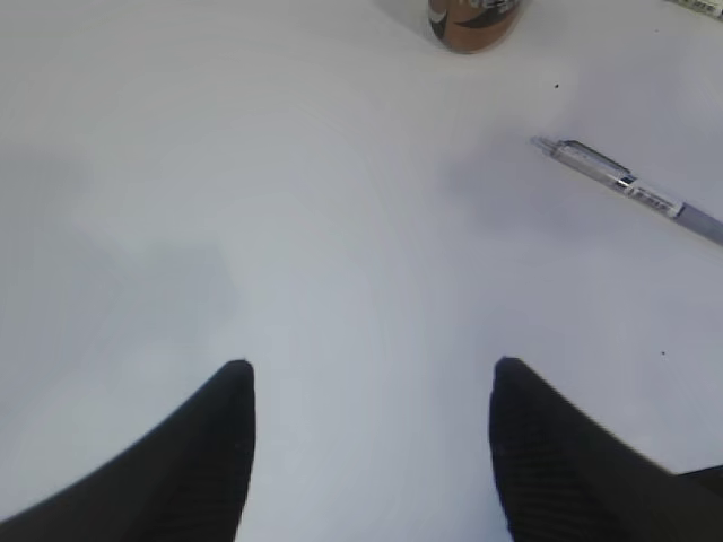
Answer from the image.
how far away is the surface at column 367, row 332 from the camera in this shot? 0.346 metres.
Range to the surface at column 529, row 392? 0.101 metres.
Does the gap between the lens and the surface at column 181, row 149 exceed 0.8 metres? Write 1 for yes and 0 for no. 0
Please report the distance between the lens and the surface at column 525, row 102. 0.364 metres.
